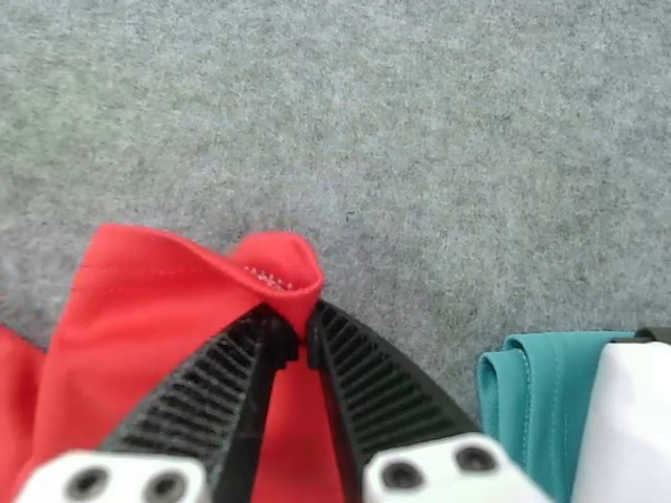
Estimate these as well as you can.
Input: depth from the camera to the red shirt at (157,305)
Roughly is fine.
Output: ~6 inches.
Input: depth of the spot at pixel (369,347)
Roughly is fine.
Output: ~4 inches.
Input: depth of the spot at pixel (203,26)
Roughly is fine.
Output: ~7 inches.
